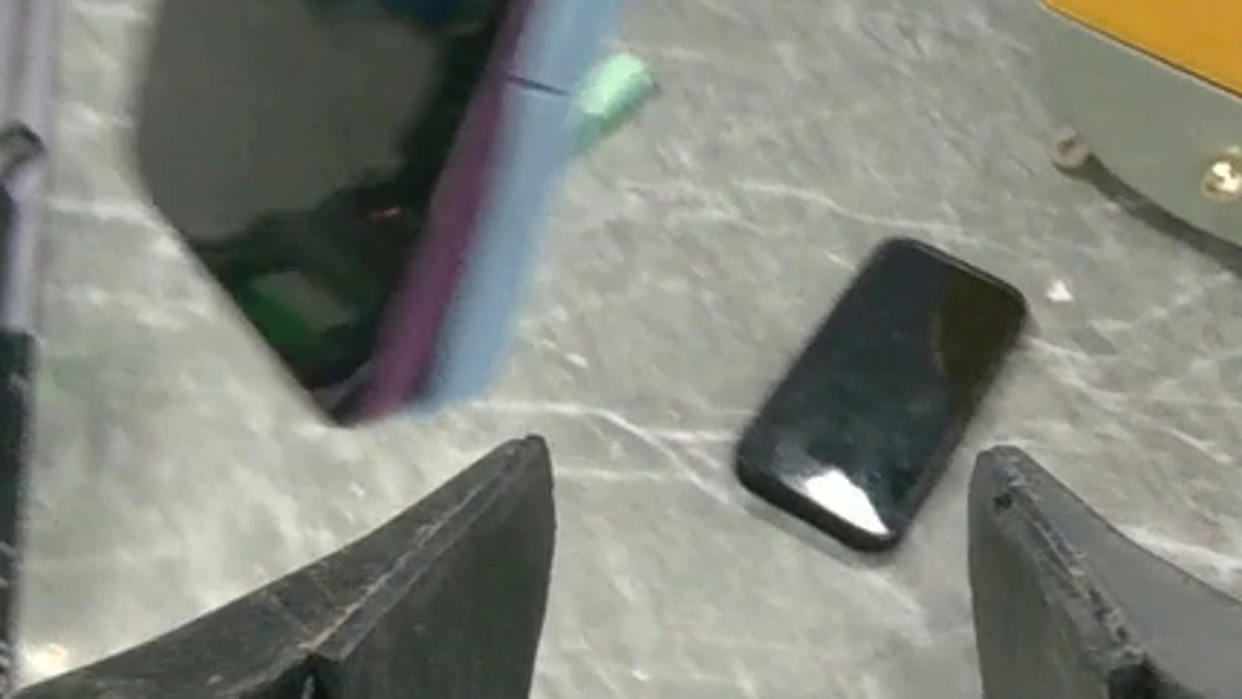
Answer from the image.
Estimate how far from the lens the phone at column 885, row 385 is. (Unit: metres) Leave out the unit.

0.525

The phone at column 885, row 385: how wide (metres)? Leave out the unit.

0.075

